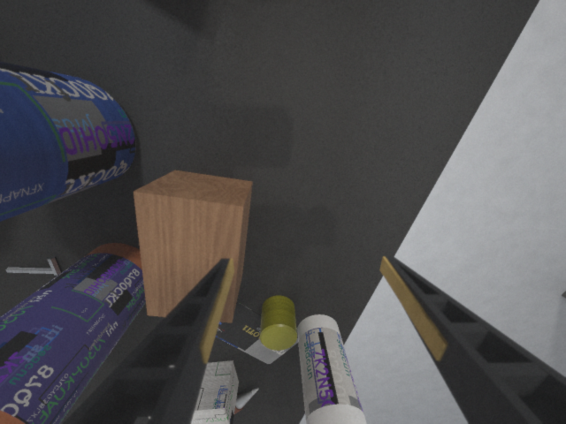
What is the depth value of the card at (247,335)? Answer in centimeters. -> 23.2cm
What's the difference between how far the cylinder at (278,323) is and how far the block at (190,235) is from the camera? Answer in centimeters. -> 5.6cm
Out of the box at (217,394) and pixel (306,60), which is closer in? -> pixel (306,60)
